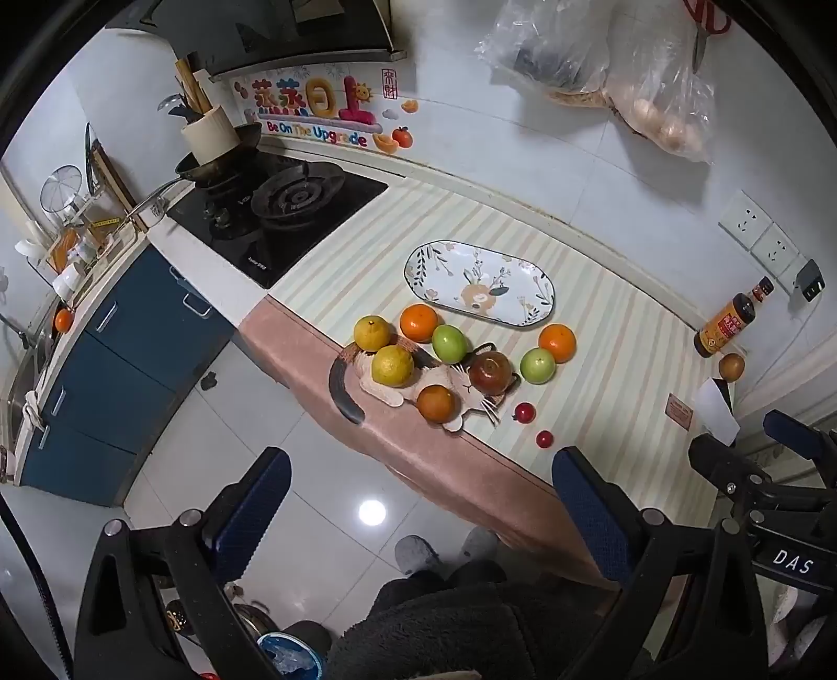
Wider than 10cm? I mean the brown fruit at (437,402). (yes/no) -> No
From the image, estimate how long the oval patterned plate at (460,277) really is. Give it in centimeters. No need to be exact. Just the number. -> 28
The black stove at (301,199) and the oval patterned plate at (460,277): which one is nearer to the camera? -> oval patterned plate
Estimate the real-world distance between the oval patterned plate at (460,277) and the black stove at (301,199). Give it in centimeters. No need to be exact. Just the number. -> 46
